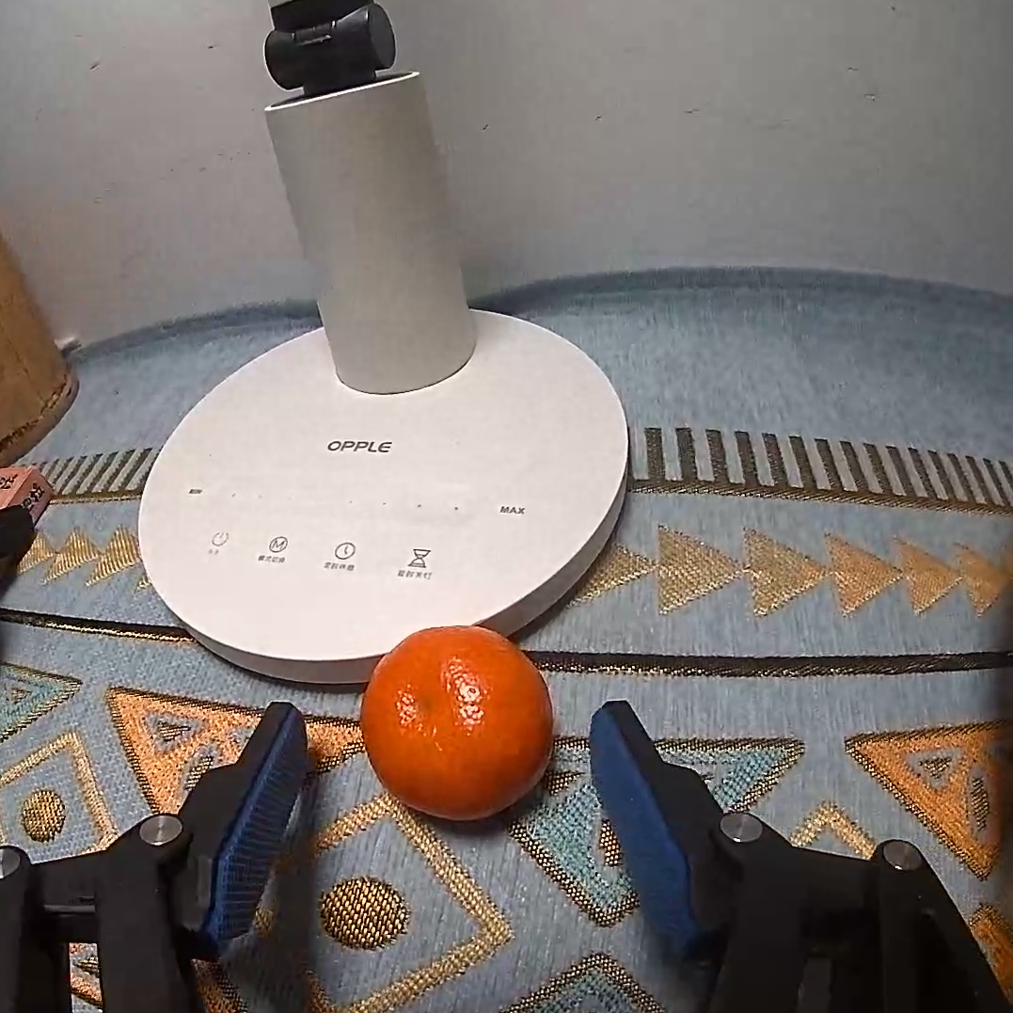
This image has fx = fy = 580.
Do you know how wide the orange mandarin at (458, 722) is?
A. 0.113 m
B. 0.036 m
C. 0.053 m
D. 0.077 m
B.

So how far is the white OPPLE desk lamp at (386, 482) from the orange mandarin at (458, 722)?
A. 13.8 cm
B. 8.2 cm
B.

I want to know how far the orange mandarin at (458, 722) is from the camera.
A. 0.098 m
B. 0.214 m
A.

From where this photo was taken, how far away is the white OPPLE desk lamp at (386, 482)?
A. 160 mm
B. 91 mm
A.

